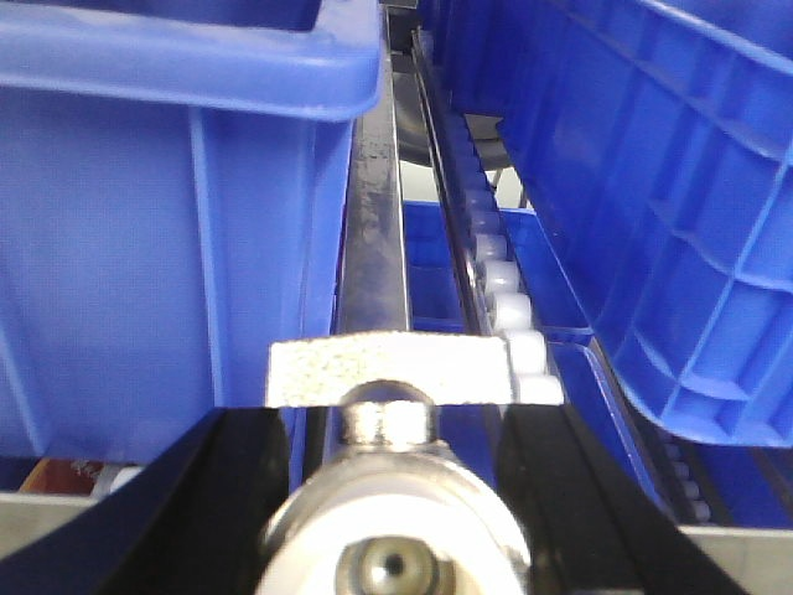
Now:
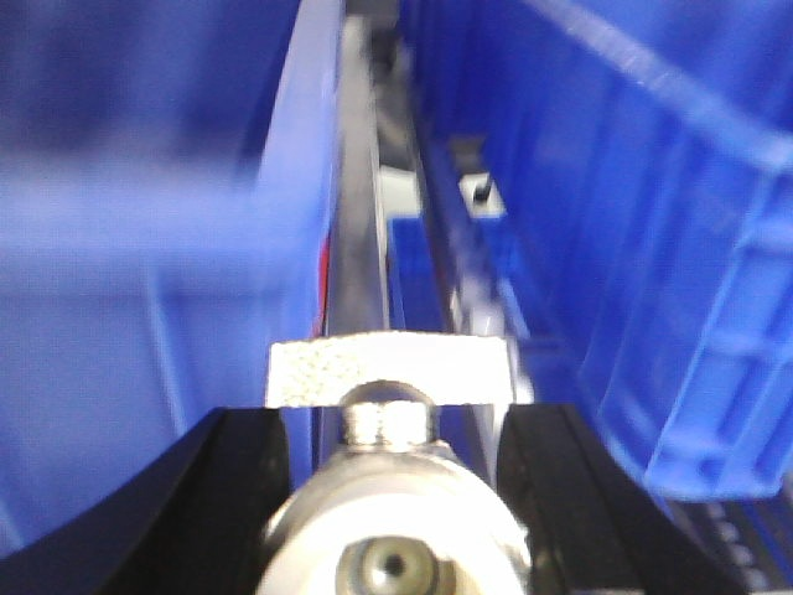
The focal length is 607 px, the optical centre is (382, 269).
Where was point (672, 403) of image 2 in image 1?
[693, 350]
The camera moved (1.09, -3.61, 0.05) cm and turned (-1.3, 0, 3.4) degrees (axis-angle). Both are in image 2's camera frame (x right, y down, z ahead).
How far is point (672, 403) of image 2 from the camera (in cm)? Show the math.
Match in image 1: (693, 350)
Lens distortion: small
Without the rotation = (693, 350) rotated by (1.3, 0, -3.4) degrees = (696, 318)
Shift in y = 318 - 403 = -85 px
Pixels from centre = 318 - 269 = 49 px
Depth = (focal length * move down - pixels from centre * move ahead) / shift = (607 * (-3.61) - 49 * 0.05) / (-85) = (-2191.27 - 2.45) / (-85) = -2193.72 / (-85) = 25.8 cm
